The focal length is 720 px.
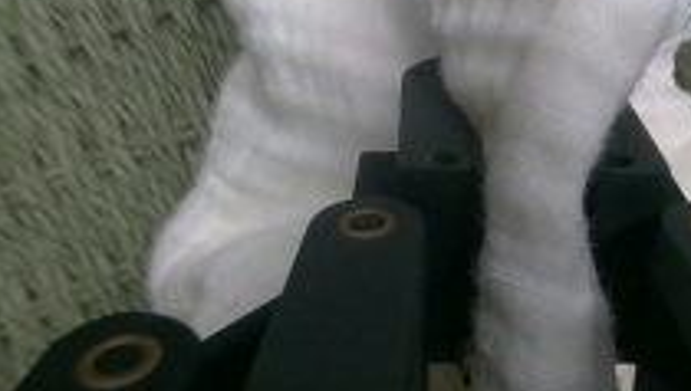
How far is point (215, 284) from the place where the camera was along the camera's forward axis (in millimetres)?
131

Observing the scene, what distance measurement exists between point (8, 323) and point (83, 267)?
1.9 cm

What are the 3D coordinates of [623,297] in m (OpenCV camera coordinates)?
(0.034, 0.013, 0.085)

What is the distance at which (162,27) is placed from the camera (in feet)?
0.528

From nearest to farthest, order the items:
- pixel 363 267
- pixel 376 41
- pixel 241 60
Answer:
pixel 363 267 < pixel 376 41 < pixel 241 60

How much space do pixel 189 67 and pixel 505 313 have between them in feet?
0.332

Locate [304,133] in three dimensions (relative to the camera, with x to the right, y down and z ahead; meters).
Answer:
(-0.007, -0.012, 0.132)

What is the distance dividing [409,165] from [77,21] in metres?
0.106

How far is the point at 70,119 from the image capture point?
0.163m

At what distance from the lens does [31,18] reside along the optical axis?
0.528 feet

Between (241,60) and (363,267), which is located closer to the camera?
(363,267)

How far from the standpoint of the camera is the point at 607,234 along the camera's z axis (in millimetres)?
83

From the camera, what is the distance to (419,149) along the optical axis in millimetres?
87

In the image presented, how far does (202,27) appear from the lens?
16.0 centimetres

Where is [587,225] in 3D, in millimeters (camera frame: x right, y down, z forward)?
(29, 4, 83)

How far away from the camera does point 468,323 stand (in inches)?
3.58

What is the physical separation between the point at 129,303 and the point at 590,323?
0.112 metres

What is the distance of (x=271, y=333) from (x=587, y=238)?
0.131 ft

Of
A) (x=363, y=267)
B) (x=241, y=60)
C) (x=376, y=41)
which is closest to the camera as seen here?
(x=363, y=267)

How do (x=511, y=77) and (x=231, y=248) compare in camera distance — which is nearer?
(x=511, y=77)

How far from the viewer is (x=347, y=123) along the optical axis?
0.128 m

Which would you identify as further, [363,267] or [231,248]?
[231,248]

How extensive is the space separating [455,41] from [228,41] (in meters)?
0.078
